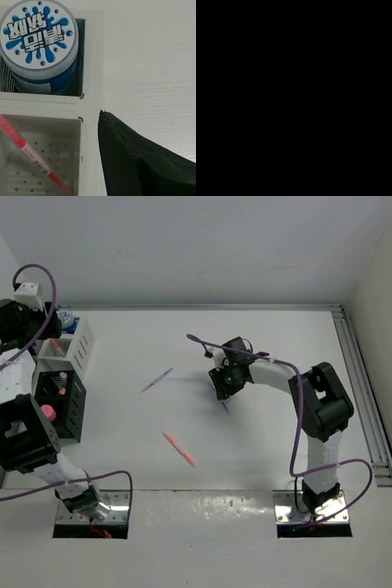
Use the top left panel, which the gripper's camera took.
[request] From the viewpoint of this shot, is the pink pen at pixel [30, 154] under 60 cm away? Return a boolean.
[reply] True
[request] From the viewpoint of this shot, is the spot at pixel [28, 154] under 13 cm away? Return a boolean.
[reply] False
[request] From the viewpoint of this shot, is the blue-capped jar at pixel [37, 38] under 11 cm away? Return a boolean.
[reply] False
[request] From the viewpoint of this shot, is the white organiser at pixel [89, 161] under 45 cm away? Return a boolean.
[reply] True
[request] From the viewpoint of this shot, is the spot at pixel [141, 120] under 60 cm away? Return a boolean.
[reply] True
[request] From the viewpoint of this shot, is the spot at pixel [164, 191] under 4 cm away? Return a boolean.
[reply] False
